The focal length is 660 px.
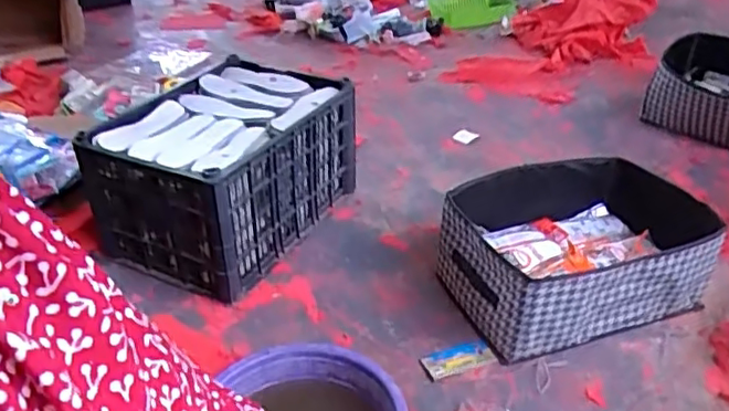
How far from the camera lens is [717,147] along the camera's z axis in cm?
180.4

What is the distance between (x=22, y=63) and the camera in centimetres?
251.9

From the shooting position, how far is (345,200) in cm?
161.5

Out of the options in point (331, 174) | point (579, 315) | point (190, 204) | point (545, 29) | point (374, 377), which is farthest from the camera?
point (545, 29)

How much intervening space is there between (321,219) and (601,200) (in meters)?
0.627

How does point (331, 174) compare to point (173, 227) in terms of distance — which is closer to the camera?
point (173, 227)

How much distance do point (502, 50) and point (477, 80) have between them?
21.3 centimetres

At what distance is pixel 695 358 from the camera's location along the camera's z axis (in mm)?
1153

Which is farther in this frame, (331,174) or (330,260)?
(331,174)

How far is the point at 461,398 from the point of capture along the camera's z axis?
1100 mm

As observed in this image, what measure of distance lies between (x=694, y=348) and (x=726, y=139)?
831mm

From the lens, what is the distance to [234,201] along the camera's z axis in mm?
1231

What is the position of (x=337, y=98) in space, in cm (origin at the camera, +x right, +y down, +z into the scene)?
(-6.0, -23.7, 147.5)

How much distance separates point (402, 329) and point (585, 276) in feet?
1.160

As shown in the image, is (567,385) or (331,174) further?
(331,174)

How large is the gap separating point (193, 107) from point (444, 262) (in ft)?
2.418

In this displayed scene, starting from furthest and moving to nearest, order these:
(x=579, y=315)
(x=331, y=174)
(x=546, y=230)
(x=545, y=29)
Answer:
1. (x=545, y=29)
2. (x=331, y=174)
3. (x=546, y=230)
4. (x=579, y=315)

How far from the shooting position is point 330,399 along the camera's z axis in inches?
39.58

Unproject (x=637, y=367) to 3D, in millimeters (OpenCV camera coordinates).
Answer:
(468, 277, 1136)

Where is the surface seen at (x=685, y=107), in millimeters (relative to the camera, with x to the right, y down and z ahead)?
(883, -269, 1826)

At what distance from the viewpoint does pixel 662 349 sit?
3.855 feet

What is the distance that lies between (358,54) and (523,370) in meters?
1.776

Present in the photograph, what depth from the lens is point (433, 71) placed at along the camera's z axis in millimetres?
2465
